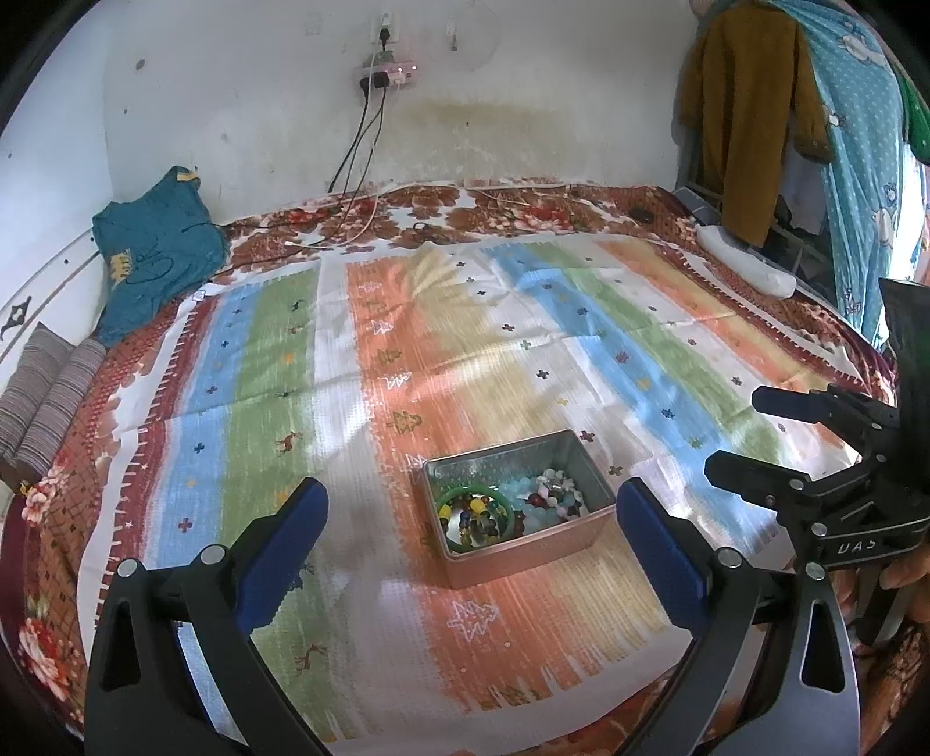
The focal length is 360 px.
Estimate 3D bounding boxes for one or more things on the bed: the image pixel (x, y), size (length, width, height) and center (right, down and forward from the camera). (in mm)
rectangular metal tray: [562, 449], [149, 107, 58], [44, 114, 291] mm

